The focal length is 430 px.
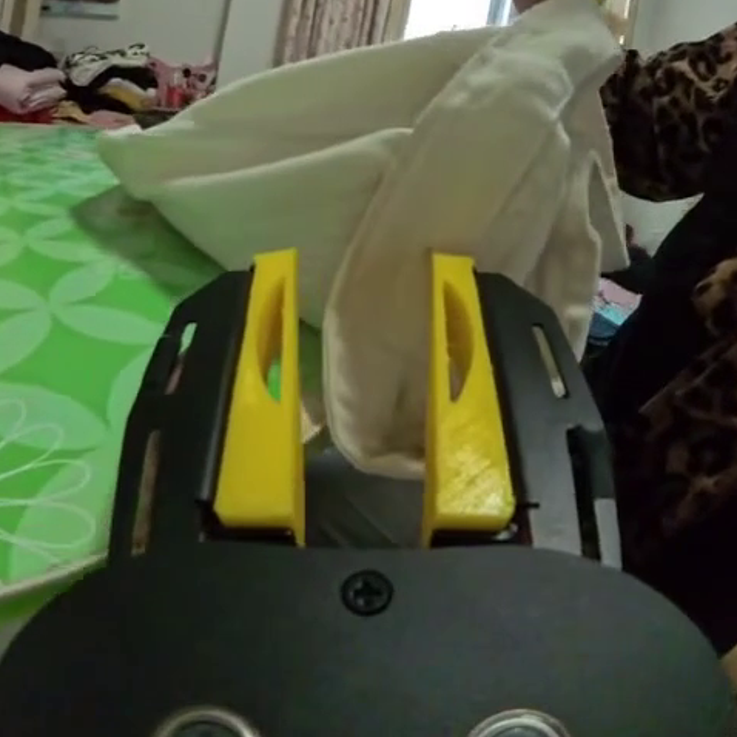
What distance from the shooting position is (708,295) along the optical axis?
0.804ft

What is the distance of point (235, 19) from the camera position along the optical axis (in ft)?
5.670

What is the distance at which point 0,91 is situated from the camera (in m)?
0.852

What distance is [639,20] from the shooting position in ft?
7.776

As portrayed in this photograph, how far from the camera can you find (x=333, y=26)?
5.722ft

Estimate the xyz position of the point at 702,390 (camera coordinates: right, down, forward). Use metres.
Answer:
(0.227, 0.028, 0.250)

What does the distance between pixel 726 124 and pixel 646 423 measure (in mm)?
272

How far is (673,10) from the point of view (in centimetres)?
204.0

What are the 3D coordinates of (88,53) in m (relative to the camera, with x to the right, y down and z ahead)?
(-1.339, -1.400, 1.386)

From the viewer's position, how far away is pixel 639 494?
0.958 ft

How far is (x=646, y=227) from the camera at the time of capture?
285.9 centimetres

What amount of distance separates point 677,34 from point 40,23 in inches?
171.08

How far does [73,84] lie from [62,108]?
0.126 meters

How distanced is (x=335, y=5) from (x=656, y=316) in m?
2.284

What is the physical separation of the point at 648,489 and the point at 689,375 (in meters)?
0.087

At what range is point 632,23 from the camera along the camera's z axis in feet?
7.838

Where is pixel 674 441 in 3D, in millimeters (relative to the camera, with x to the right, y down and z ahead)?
(215, 63, 268)

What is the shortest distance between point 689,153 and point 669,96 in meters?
0.059
